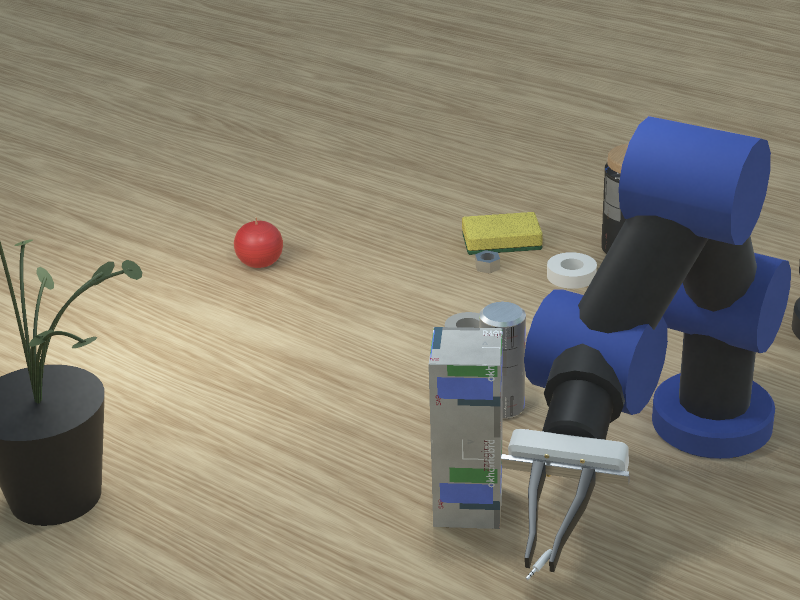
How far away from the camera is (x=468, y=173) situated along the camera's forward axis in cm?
223.0

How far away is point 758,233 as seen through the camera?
2.02m

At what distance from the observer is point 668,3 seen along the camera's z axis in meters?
2.90

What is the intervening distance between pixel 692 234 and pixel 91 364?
32.11 inches

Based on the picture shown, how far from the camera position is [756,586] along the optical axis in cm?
139.3

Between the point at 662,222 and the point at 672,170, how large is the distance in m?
0.05

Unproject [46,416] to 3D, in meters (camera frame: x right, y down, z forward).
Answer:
(-0.368, 0.121, 1.465)

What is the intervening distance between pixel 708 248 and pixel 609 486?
0.30 metres

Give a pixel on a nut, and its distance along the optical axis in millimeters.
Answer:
(487,261), 1946 millimeters

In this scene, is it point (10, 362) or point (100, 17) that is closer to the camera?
point (10, 362)

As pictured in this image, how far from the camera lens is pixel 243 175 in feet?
7.39

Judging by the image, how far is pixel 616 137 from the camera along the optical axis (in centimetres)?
233.0

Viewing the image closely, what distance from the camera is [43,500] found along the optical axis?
1.49 m

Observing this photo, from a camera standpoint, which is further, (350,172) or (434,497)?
(350,172)

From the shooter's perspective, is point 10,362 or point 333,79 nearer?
point 10,362

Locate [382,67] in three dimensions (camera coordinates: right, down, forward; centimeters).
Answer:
(-3.3, -43.6, 263.9)

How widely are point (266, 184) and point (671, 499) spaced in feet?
3.13

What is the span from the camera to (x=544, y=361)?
1.42 metres
